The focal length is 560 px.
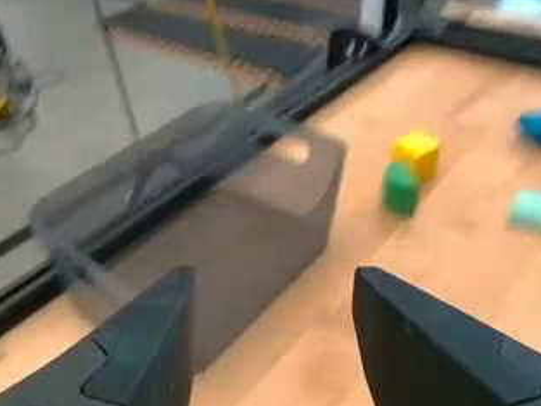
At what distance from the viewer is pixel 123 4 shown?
346.6 centimetres

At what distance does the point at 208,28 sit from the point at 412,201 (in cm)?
282.5

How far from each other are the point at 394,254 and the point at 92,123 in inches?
82.90

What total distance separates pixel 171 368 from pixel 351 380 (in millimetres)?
282

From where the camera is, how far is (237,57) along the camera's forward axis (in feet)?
8.986

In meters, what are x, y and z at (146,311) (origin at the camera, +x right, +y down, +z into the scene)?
(-0.019, 0.016, 0.083)

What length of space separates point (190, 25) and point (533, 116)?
2831 mm

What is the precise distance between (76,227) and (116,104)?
2166 mm

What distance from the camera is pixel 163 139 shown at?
0.437 meters

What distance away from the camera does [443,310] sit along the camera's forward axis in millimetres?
87

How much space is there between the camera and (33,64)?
2.817 m

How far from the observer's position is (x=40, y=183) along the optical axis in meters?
1.974

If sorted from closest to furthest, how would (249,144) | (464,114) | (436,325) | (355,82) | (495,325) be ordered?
1. (436,325)
2. (495,325)
3. (249,144)
4. (464,114)
5. (355,82)

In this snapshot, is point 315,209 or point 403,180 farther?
point 403,180

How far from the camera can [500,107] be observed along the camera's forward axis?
606 millimetres

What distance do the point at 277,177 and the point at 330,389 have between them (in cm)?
19.1

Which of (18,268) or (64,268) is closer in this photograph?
(64,268)

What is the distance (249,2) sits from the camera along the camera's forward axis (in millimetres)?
3389

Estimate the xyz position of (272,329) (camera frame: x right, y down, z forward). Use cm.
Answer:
(0.0, 8.4, 37.6)

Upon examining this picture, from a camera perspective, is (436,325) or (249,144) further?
(249,144)

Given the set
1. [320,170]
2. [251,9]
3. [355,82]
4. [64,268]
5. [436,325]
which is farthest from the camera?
[251,9]

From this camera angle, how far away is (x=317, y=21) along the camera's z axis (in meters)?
3.108

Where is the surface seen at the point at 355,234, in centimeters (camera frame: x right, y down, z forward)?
(6.6, 2.5, 45.2)
